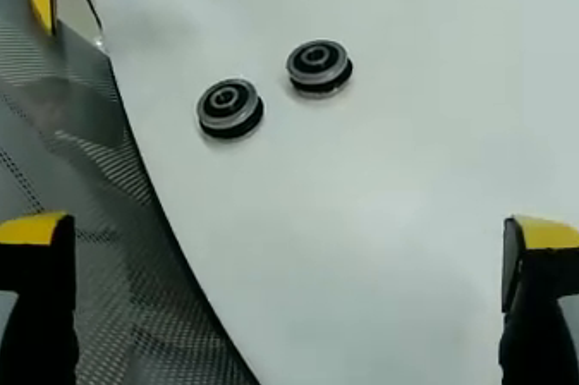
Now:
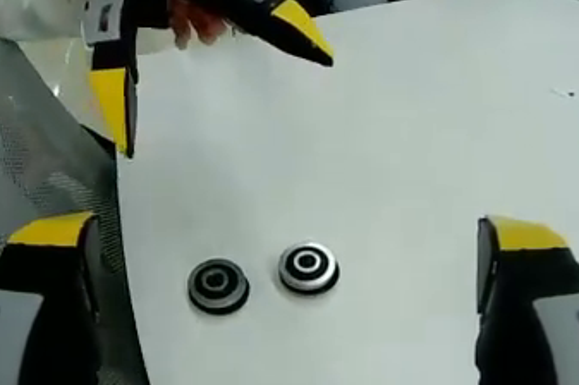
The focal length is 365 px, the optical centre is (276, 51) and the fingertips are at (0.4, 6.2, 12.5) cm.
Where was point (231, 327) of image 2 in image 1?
[247, 148]
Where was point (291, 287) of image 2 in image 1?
[303, 86]
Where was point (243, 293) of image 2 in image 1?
[256, 103]
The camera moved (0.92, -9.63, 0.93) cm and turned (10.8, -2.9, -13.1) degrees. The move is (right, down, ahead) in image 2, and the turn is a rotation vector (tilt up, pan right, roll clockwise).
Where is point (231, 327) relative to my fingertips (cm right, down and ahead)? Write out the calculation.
In image 1: (247, 148)
Lens distortion: too large to triangulate
Estimated depth ~ 20.1 cm
Right of the camera ~ -3.2 cm
Down from the camera ~ 19.4 cm
Offset = (right, down, depth) - fingertips = (-3.2, 19.4, 20.1) - (0.4, 6.2, 12.5) = (-3.6, 13.2, 7.6) cm
Between the fingers? no
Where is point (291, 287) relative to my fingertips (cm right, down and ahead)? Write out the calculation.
In image 1: (303, 86)
Lens distortion: too large to triangulate
Estimated depth ~ 22.0 cm
Right of the camera ~ 1.0 cm
Down from the camera ~ 16.8 cm
Offset = (right, down, depth) - fingertips = (1.0, 16.8, 22.0) - (0.4, 6.2, 12.5) = (0.6, 10.6, 9.5) cm
Between the fingers? no
